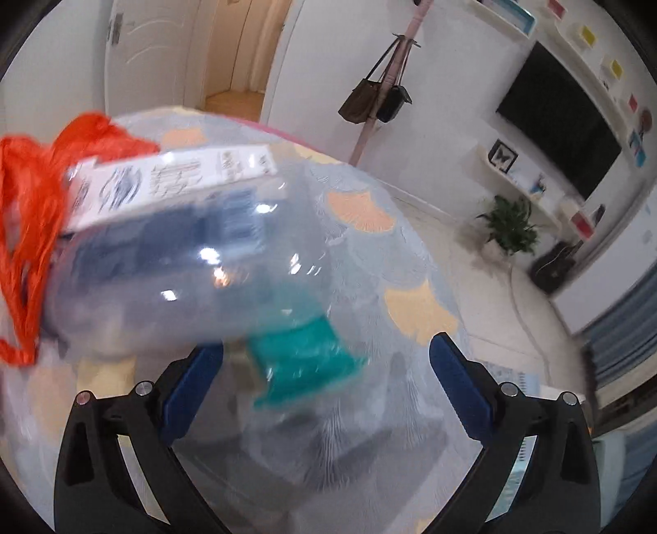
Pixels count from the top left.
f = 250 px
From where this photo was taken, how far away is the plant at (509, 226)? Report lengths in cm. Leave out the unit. 134.6
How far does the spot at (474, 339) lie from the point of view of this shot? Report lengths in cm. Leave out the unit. 114.0
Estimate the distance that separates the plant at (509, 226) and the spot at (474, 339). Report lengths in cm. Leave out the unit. 80.4
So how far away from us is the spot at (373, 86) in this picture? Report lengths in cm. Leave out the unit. 95.2
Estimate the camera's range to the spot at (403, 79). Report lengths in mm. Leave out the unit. 1083
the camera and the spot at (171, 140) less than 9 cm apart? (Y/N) N
